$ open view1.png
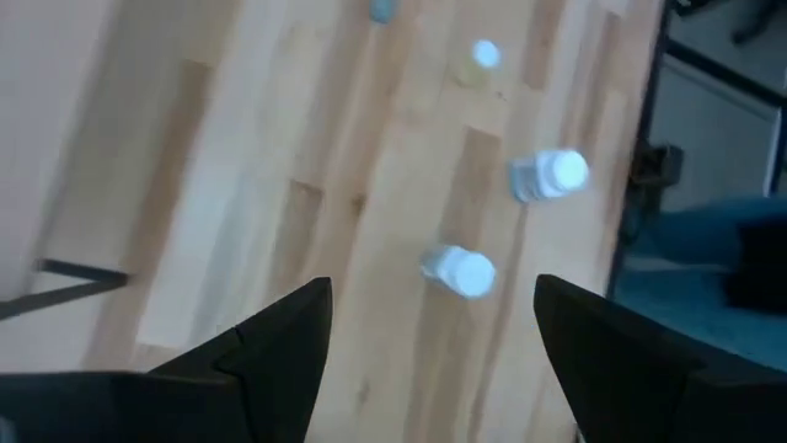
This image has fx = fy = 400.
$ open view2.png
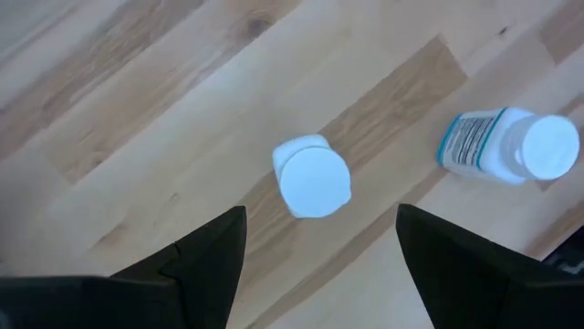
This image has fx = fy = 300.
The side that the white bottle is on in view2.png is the right.
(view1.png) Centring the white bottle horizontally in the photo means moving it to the left.
